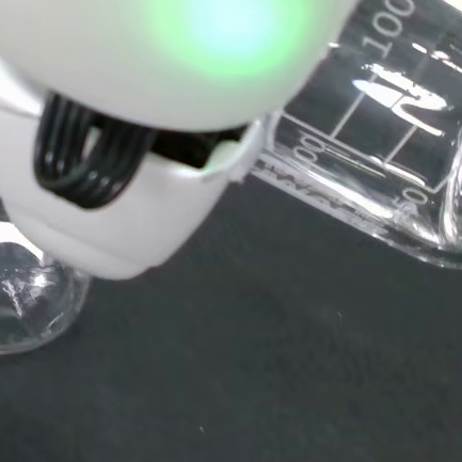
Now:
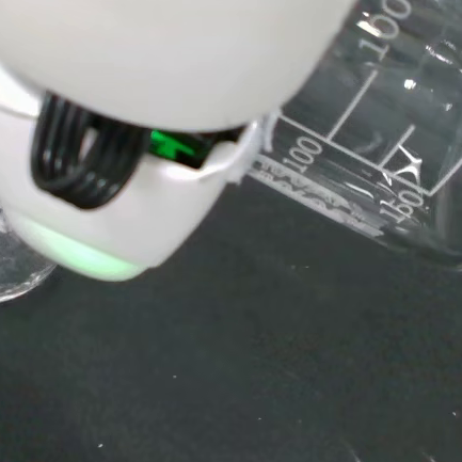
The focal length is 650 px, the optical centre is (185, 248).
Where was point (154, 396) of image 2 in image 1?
[179, 445]
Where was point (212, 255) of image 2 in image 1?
[238, 298]
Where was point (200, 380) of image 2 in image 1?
[227, 428]
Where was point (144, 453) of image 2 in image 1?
out of view
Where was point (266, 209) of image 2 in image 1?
[292, 251]
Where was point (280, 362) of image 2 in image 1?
[312, 408]
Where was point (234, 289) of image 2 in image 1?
[261, 333]
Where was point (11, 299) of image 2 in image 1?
[32, 346]
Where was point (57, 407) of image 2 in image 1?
[78, 456]
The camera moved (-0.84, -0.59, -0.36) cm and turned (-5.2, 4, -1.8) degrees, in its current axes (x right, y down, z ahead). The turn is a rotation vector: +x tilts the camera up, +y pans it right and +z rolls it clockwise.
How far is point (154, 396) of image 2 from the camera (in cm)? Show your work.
Match in image 1: (179, 445)
Lens distortion: small
Corrected for the turn = (179, 445) rotated by (5.2, -4, 1.8) degrees = (129, 382)
Parallax in x = 129 - 154 = -25 px
Pixels from centre = 129 - 185 = -56 px
Depth = (focal length · move right - pixels from centre · move ahead) / parallax = (650 · (-0.84) - (-56) · (-0.36)) / (-25) = (-546 - 20.16) / (-25) = -566.16 / (-25) = 22.6 cm
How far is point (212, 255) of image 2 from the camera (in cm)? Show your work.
Match in image 1: (238, 298)
Lens distortion: small
Corrected for the turn = (238, 298) rotated by (5.2, -4, 1.8) degrees = (192, 240)
Parallax in x = 192 - 212 = -20 px
Pixels from centre = 192 - 185 = 7 px
Depth = (focal length · move right - pixels from centre · move ahead) / parallax = (650 · (-0.84) - 7 · (-0.36)) / (-20) = (-546 - (-2.52)) / (-20) = -543.48 / (-20) = 27.2 cm
